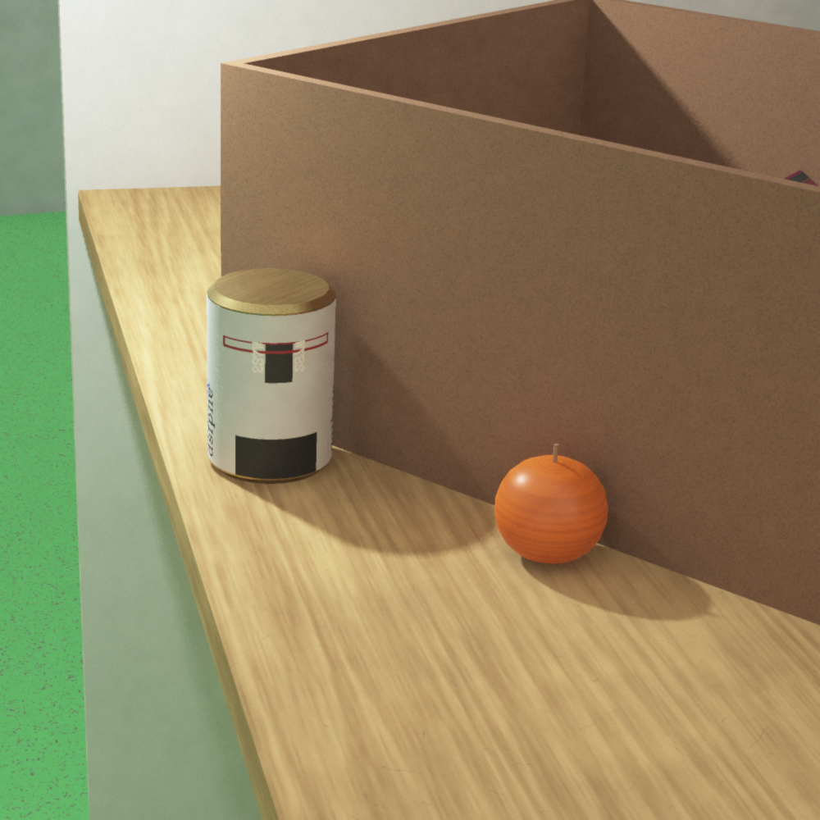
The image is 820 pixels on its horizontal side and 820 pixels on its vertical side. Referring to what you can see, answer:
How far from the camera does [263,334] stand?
963 mm

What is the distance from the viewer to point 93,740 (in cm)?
178.4

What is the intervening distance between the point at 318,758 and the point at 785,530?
276 mm

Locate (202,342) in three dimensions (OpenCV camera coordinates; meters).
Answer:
(-0.146, -0.048, 1.213)

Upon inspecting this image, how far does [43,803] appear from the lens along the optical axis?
1.944 m

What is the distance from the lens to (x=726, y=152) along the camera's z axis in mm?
1272

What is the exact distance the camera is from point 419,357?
0.993 meters

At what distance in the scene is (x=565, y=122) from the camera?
1327 mm

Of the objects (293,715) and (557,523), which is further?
(557,523)

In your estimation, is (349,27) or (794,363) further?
(349,27)

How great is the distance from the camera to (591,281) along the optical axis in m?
0.903

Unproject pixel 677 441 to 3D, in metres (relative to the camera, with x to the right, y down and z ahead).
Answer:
(0.139, 0.016, 0.898)

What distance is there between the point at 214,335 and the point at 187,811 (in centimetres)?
99.5

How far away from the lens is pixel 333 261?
1.014 m

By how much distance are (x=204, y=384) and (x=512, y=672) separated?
397 millimetres

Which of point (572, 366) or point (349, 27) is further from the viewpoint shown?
point (349, 27)

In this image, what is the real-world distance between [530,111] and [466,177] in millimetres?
368

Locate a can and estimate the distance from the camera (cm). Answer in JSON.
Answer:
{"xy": [270, 374], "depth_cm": 97.2}
